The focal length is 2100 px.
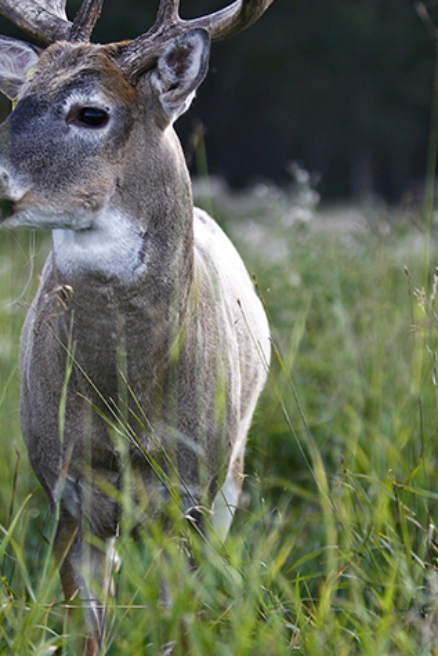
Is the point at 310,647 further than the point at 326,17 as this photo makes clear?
No

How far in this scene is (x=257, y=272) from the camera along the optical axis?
12.2 metres

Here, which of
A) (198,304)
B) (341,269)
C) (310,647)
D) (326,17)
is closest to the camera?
(310,647)

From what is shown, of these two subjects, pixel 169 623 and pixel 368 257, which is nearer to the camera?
pixel 169 623

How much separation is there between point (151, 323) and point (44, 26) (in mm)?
1218

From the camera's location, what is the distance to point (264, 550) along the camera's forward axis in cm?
473

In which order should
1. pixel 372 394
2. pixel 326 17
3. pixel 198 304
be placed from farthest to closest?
1. pixel 326 17
2. pixel 372 394
3. pixel 198 304

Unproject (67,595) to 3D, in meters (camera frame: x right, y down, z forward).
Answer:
(-0.48, 0.85, 6.67)

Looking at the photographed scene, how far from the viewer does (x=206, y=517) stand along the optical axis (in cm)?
545

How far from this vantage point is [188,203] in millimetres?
6497

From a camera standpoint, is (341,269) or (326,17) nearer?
(341,269)

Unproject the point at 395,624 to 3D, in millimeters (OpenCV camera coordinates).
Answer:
(369, 619, 4371)

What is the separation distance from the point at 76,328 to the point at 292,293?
15.7 feet

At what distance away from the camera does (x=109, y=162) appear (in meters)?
6.13

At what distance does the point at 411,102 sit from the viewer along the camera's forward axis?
68.2 metres

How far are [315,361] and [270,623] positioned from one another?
5.44m

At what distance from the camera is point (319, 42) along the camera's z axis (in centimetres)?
6622

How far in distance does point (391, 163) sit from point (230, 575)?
66469 millimetres

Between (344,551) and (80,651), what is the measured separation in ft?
3.02

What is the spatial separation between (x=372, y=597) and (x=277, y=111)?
6528cm

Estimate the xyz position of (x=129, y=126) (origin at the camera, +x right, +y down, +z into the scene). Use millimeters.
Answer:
(-268, -601, 6269)

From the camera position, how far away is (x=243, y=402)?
740 cm

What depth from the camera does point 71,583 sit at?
6684 millimetres
